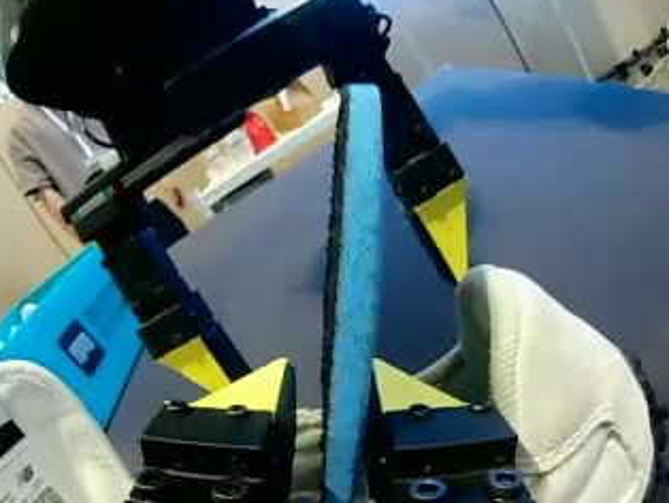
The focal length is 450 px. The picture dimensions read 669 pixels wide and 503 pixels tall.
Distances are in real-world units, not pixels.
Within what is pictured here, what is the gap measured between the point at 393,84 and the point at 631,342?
166mm

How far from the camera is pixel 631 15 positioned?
1833 mm

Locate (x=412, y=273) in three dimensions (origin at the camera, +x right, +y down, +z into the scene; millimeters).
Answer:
(62, 18, 356)

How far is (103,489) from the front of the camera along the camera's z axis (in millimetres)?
125

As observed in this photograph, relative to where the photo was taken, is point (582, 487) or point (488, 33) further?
point (488, 33)

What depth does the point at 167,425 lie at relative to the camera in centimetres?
8.1

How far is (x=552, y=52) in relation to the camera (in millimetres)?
1918

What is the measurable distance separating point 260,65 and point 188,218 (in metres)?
2.477

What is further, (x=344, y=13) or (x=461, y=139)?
(x=461, y=139)

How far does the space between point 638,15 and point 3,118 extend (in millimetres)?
3788

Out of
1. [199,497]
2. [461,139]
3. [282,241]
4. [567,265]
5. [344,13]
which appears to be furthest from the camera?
[282,241]

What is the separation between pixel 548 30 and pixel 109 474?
2.384 metres

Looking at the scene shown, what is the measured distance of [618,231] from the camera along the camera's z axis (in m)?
0.242

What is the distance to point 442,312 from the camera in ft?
0.966

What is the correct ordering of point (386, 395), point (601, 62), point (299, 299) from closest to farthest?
point (386, 395)
point (299, 299)
point (601, 62)

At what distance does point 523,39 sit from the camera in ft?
6.204

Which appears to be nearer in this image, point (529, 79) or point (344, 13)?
point (344, 13)

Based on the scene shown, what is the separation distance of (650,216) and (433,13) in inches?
77.40

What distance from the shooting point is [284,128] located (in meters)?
1.813

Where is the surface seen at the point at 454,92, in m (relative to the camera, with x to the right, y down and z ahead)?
(0.202, -0.260, 0.697)

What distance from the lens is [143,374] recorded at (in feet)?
1.592

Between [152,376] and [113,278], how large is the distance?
14.50 inches

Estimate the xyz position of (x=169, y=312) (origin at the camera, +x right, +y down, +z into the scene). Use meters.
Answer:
(-0.058, 0.023, 0.152)
